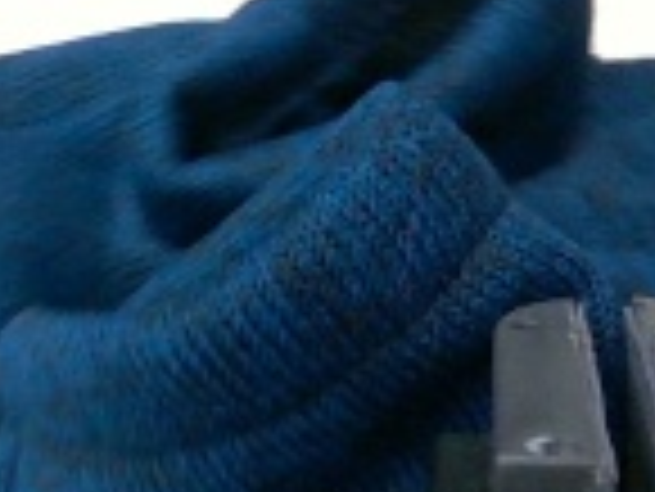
> depth from camera for the garment near x=232, y=358
~3.9 inches
> Check: the point at x=282, y=246 nearer than 2 inches to camera? (yes/no)
no
> Which object lies further away from the lens, the point at x=6, y=124 or the point at x=282, y=381?
the point at x=6, y=124
> If you measured from the camera, would the point at x=15, y=273 or the point at x=88, y=2 be closer?
the point at x=15, y=273
> what is distance of the point at x=47, y=214 to the camera
~7.5 inches
